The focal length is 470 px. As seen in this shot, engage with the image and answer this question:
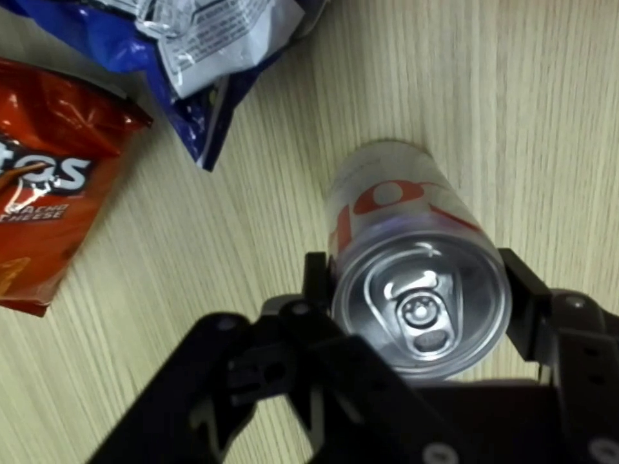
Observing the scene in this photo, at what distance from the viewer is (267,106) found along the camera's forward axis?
222 millimetres

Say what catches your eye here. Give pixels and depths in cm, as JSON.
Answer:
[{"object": "silver can", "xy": [414, 257], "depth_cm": 14.2}]

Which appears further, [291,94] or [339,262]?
[291,94]

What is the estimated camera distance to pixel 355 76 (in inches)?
8.40

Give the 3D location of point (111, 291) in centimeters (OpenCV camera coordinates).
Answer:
(-11.1, 3.4, 26.9)

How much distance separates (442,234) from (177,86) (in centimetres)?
9.7

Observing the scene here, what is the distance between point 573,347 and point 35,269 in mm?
227

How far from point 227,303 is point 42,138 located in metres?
0.127

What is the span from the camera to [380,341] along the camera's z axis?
0.152m

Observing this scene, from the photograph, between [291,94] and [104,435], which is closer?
[291,94]

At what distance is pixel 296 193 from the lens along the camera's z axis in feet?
0.784

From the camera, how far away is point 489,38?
0.204m

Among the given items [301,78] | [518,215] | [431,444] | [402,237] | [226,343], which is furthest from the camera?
[518,215]

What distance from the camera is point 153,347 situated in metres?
0.285

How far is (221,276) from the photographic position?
10.30 inches

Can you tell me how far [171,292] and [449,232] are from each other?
179mm

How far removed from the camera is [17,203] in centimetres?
19.5

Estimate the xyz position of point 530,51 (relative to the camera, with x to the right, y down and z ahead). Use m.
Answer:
(0.098, -0.080, 0.205)
